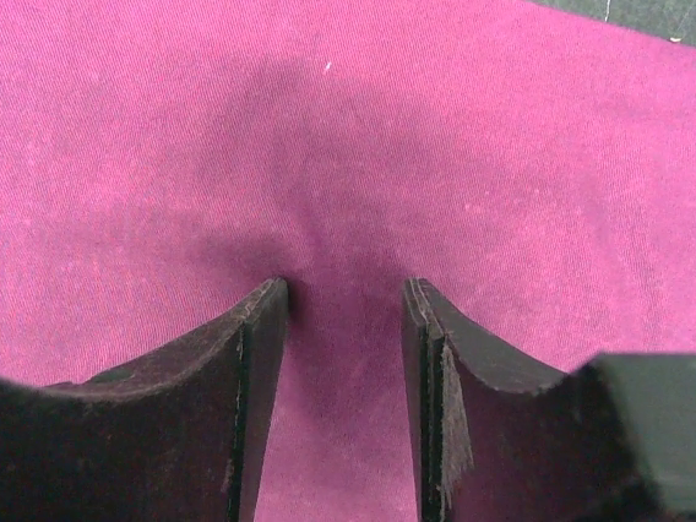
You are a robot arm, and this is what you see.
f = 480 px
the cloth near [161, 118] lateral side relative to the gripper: left
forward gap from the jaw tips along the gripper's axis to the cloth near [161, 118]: 1.3 in
